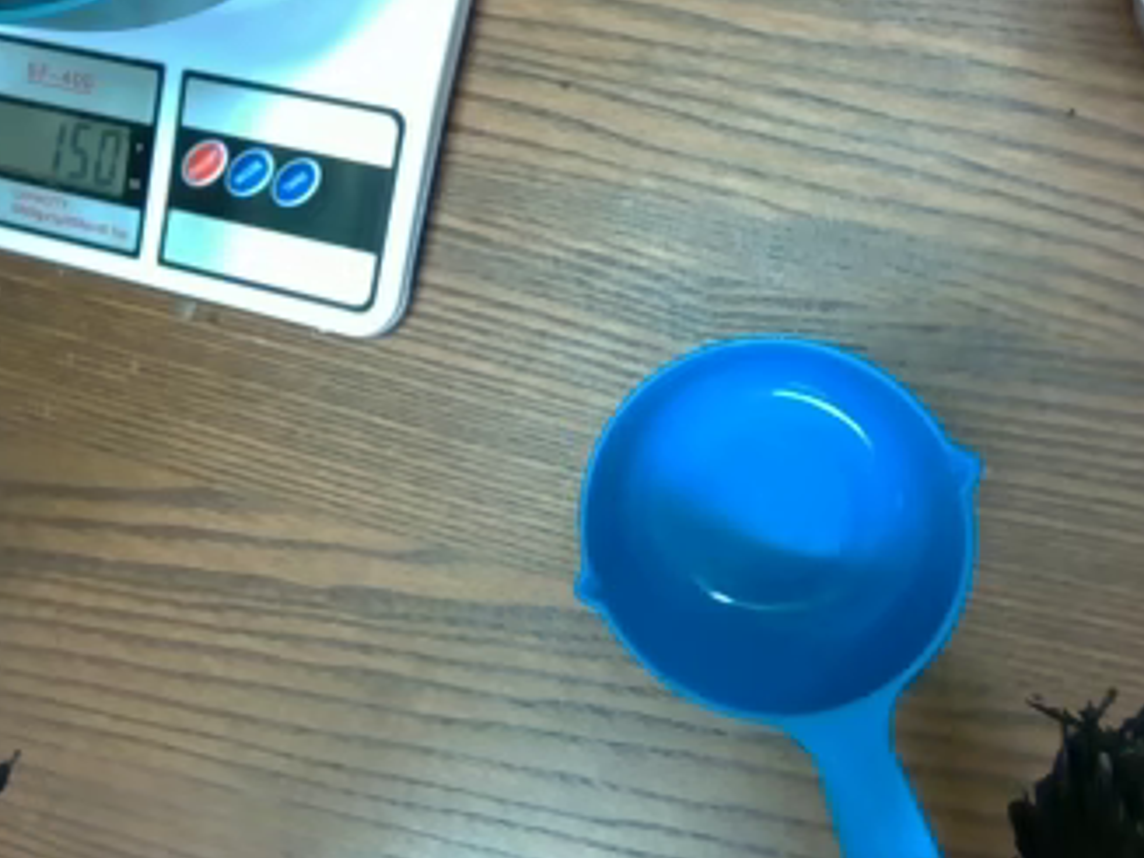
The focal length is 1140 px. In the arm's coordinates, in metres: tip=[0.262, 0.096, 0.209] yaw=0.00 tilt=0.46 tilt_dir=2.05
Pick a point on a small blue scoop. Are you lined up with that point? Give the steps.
Small blue scoop: pixel (778, 520)
Where the gripper would land: (665, 496)
Gap right in the picture ≈ 0.027 m
Gap up in the picture ≈ -0.006 m
Picture right, in the arm's axes = (cos(yaw), sin(yaw)) = (cos(0.00), sin(0.00)) = (1.000, 0.000)
Picture up, in the arm's axes = (-sin(yaw), cos(yaw)) = (0.000, 1.000)
Move = gap right × picture right + gap up × picture up = 0.027 × (1.000, 0.000) + (-0.006) × (0.000, 1.000) = (0.027, -0.006) m
New position = tip + move = (0.262, 0.096) + (0.027, -0.006) = (0.289, 0.090) m
Length of the move = √(0.027² + (-0.006)²) = 0.028 m
Lined up (within 0.02 m)? 0.028 ≥ 0.02, so no
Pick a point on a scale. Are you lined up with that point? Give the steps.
Scale: pixel (190, 159)
Where the gripper would land: (665, 496)
Gap right in the picture ≈ -0.137 m
Gap up in the picture ≈ 0.089 m
Picture right, in the arm's axes = (cos(yaw), sin(yaw)) = (cos(0.00), sin(0.00)) = (1.000, 0.000)
Picture up, in the arm's axes = (-sin(yaw), cos(yaw)) = (0.000, 1.000)
Move = gap right × picture right + gap up × picture up = -0.137 × (1.000, 0.000) + 0.089 × (0.000, 1.000) = (-0.137, 0.089) m
New position = tip + move = (0.262, 0.096) + (-0.137, 0.089) = (0.125, 0.185) m
Length of the move = √((-0.137)² + 0.089²) = 0.163 m
Lined up (within 0.02 m)? 0.163 ≥ 0.02, so no
